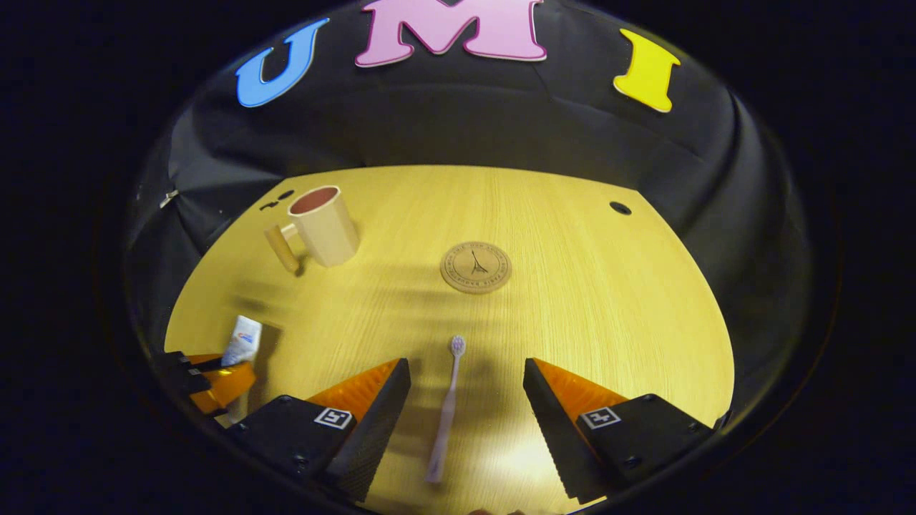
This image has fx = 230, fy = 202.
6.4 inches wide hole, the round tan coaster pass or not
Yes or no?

Yes.

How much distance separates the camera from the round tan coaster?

11.3 inches.

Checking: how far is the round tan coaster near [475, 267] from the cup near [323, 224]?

7.8 inches.

